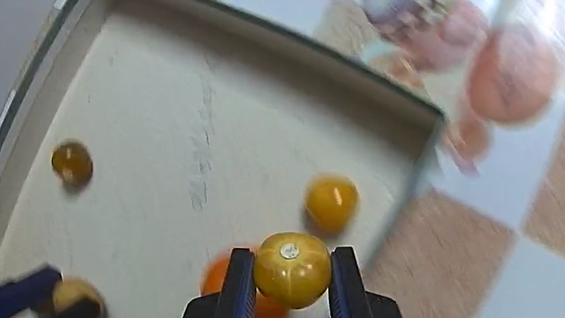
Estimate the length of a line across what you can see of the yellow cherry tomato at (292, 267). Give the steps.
Real size: about 2.1 cm
Edges: (278, 302), (307, 234)
Size in the image = sqrt((307 - 278)^2 + (302 - 234)^2) = 74 px
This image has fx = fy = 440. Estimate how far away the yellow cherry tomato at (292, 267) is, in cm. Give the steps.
Depth = focal length * real size / size in the image = 440 * 2.1 / 74 = 12.5 cm
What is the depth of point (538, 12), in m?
0.181
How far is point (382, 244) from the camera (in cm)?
18.4
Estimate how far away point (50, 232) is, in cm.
23.4
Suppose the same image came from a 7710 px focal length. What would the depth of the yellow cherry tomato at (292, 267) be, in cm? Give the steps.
Depth = focal length * real size / size in the image = 7710 * 2.1 / 74 = 218.8 cm
